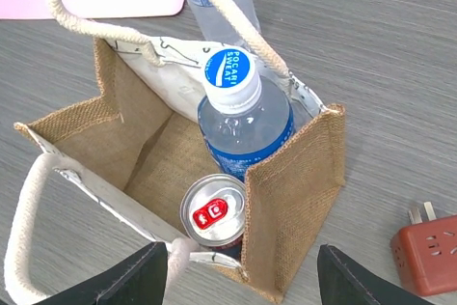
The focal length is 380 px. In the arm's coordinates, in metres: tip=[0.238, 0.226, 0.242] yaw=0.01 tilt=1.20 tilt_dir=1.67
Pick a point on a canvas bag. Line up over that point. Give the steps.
Canvas bag: at (291, 201)
Where the gripper would land: (295, 302)
Offset right in the image ≈ 0.006 m
Offset up in the image ≈ 0.077 m
Image right, in the arm's axes = (cos(yaw), sin(yaw)) = (cos(0.01), sin(0.01)) = (1.000, 0.010)
Image up, in the arm's axes = (-sin(yaw), cos(yaw)) = (-0.010, 1.000)
Move = offset right · image right + offset up · image up = 0.006 · (1.000, 0.010) + 0.077 · (-0.010, 1.000) = (0.005, 0.077) m
New position = tip + move = (0.238, 0.226) + (0.005, 0.077) = (0.243, 0.303) m
Length of the move = √(0.005² + 0.077²) = 0.077 m
Lined up to begin with (within 0.02 m)? 0.077 ≥ 0.02, so no
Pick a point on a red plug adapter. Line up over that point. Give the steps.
Red plug adapter: at (441, 253)
Where the gripper would land: (295, 302)
Offset right in the image ≈ 0.119 m
Offset up in the image ≈ 0.031 m
Image right, in the arm's axes = (cos(yaw), sin(yaw)) = (cos(0.01), sin(0.01)) = (1.000, 0.010)
Image up, in the arm's axes = (-sin(yaw), cos(yaw)) = (-0.010, 1.000)
Move = offset right · image right + offset up · image up = 0.119 · (1.000, 0.010) + 0.031 · (-0.010, 1.000) = (0.119, 0.032) m
New position = tip + move = (0.238, 0.226) + (0.119, 0.032) = (0.357, 0.258) m
Length of the move = √(0.119² + 0.032²) = 0.123 m
Lined up to begin with (within 0.02 m)? 0.123 ≥ 0.02, so no
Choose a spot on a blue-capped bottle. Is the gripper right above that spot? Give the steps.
Blue-capped bottle: at (232, 105)
Where the gripper would land: (295, 302)
Offset right in the image ≈ -0.012 m
Offset up in the image ≈ 0.087 m
Image right, in the arm's axes = (cos(yaw), sin(yaw)) = (cos(0.01), sin(0.01)) = (1.000, 0.010)
Image up, in the arm's axes = (-sin(yaw), cos(yaw)) = (-0.010, 1.000)
Move = offset right · image right + offset up · image up = -0.012 · (1.000, 0.010) + 0.087 · (-0.010, 1.000) = (-0.013, 0.087) m
New position = tip + move = (0.238, 0.226) + (-0.013, 0.087) = (0.225, 0.313) m
Length of the move = √((-0.013)² + 0.087²) = 0.088 m
Lined up (within 0.02 m)? 0.088 ≥ 0.02, so no
